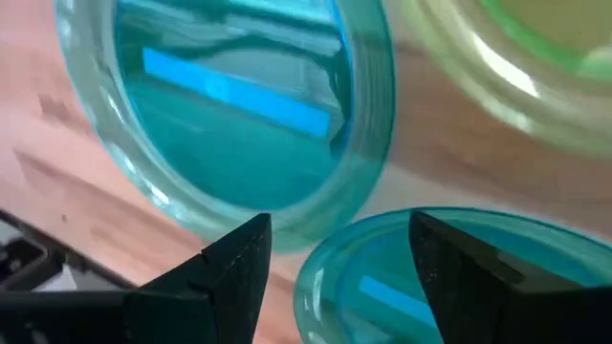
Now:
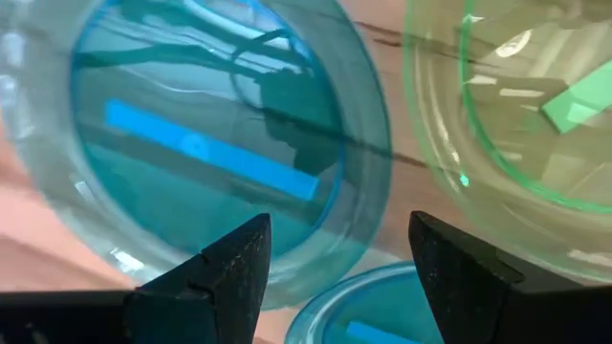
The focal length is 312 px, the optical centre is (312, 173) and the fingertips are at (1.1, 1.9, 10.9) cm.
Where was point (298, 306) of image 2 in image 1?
[311, 246]
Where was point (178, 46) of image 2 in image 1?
out of view
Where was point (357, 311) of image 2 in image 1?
[370, 260]
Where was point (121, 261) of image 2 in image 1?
[155, 195]
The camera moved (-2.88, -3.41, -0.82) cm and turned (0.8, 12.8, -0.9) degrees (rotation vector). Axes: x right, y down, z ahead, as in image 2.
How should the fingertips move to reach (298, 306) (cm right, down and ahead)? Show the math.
In image 1: (311, 246)
Lens distortion: small
With the camera's turn undone = (311, 246) rotated by (-0.8, -12.8, 0.9) degrees = (239, 252)
Disparity in x = 239 - 298 = -59 px
Pixels from centre = 239 - 312 = -73 px
Depth = (focal length * move right - pixels from centre * move ahead) / disparity = (312 * (-2.88) - (-73) * (-0.82)) / (-59) = (-898.56 - 59.86) / (-59) = -958.42 / (-59) = 16.2 cm
Right of the camera = (x - centre x) * depth / focal length = (298 - 312) * 16.2 / 312 = -0.7 cm
Down from the camera = (y - centre y) * depth / focal length = (306 - 173) * 16.2 / 312 = 6.9 cm
From the fingertips = (right, down, depth) - fingertips = (-0.7, 6.9, 16.2) - (1.1, 1.9, 10.9) = (-1.8, 5.0, 5.3) cm
Is that point where the fingertips would close? no
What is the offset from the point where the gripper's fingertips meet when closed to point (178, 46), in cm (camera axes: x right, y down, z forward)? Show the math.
In image 1: out of view, so can't triangulate
Estimated depth ~ 11.6 cm
Right of the camera = (x - centre x) * depth / focal length = (178 - 312) * 11.6 / 312 = -5.0 cm
Down from the camera = (y - centre y) * depth / focal length = (46 - 173) * 11.6 / 312 = -4.7 cm
From the fingertips = (right, down, depth) - fingertips = (-5.0, -4.7, 11.6) - (1.1, 1.9, 10.9) = (-6.1, -6.6, 0.7) cm
Is that point where the fingertips would close? no
